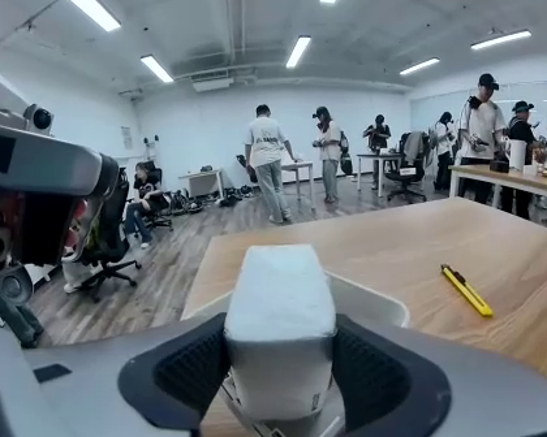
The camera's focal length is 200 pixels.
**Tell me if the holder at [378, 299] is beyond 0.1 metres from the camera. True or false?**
true

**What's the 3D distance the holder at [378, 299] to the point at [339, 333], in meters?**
0.10 metres

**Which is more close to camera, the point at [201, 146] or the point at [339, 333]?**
the point at [339, 333]

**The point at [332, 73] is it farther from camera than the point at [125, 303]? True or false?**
true

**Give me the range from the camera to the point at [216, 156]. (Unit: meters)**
5.00 metres

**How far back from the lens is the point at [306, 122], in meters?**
4.93 metres

